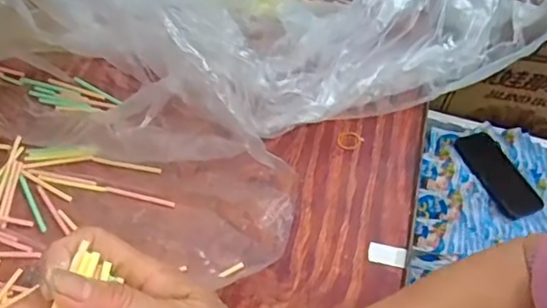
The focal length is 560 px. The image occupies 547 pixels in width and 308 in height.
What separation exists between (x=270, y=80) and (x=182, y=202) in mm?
130

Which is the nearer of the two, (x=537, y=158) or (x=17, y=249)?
(x=17, y=249)

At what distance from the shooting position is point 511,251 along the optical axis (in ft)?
1.191

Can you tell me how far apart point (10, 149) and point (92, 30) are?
13.6 cm

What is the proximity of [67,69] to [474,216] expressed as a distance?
0.676m

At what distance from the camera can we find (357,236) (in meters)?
0.478

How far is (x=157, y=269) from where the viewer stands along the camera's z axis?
266mm

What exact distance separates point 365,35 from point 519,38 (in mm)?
158

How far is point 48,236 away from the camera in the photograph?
453mm

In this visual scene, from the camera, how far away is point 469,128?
3.398 ft

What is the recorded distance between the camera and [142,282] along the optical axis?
260 millimetres

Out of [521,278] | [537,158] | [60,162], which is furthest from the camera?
[537,158]

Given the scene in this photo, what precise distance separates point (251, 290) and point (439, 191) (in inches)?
22.97

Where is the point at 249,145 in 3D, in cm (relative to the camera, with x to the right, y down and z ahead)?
(-1.9, -0.7, 44.0)

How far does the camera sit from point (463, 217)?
918mm

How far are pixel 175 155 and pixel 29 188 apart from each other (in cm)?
13.1

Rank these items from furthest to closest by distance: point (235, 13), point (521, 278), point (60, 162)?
point (235, 13) → point (60, 162) → point (521, 278)

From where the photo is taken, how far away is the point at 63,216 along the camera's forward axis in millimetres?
464

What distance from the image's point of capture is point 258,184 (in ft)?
1.623

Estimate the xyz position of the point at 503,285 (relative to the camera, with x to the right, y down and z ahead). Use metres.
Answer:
(0.139, 0.080, 0.340)

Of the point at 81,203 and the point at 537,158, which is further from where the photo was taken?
the point at 537,158

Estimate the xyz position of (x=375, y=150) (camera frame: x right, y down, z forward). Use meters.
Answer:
(0.096, -0.003, 0.529)

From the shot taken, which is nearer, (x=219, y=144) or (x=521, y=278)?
(x=521, y=278)
